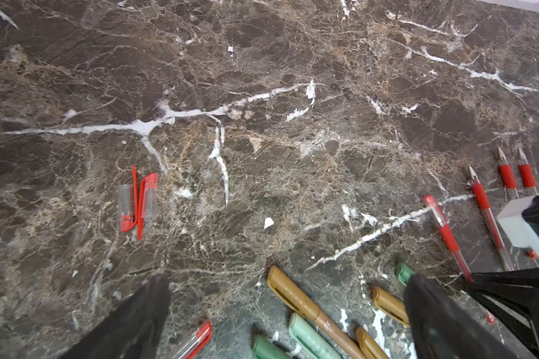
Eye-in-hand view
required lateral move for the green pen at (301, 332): right
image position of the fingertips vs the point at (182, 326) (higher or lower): higher
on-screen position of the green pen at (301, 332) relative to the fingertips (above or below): below
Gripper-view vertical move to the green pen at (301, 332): down
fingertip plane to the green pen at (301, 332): 6 cm
